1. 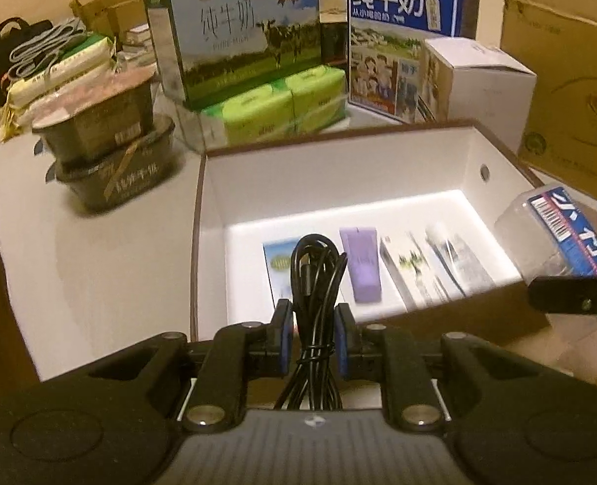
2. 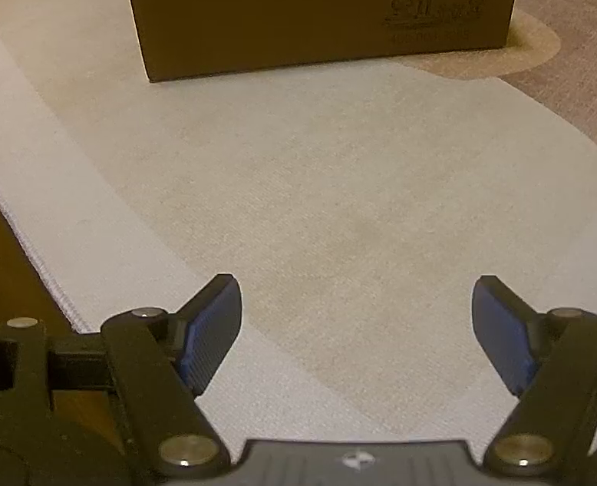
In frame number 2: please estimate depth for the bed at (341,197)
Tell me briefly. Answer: Approximately 40.5 centimetres.
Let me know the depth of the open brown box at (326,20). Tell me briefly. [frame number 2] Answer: Roughly 46.2 centimetres.
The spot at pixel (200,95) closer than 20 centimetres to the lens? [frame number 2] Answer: no
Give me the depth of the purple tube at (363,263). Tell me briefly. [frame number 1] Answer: Roughly 38.8 centimetres.
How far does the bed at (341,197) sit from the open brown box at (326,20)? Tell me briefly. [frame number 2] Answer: It comes to 16.7 centimetres.
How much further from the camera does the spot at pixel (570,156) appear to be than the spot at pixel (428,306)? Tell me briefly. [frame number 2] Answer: Roughly 7.1 centimetres.
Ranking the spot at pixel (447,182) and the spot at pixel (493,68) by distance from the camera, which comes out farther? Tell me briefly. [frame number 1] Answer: My answer is the spot at pixel (447,182).
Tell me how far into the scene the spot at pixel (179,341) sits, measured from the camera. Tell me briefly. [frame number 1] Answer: About 9.4 centimetres.
